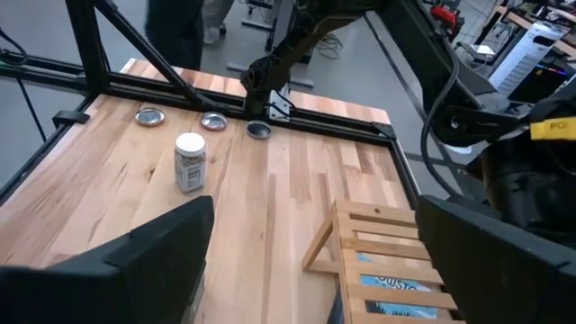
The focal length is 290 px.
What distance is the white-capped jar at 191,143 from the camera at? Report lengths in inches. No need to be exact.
Roughly 19 in from the viewpoint.
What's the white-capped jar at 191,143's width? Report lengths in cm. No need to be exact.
It's about 5 cm across.
